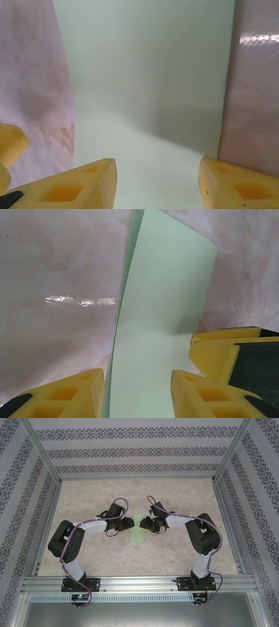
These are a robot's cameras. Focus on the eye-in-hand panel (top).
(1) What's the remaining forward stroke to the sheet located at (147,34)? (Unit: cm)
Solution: About 2.3 cm
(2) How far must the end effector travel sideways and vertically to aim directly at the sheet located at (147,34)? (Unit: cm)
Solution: Left by 0.5 cm; up by 5.2 cm
